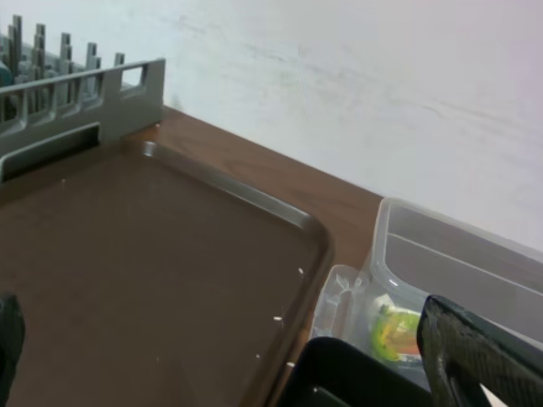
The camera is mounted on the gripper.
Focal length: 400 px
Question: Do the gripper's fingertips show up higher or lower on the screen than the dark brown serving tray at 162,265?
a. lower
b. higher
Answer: a. lower

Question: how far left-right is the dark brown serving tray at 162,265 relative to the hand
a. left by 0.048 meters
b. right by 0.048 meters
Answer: a. left by 0.048 meters

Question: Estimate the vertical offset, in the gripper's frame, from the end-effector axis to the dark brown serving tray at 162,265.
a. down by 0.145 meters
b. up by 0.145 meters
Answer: a. down by 0.145 meters

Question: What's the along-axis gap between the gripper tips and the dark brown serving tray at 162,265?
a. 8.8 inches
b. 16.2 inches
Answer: a. 8.8 inches

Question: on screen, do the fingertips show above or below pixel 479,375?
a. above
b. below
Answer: a. above

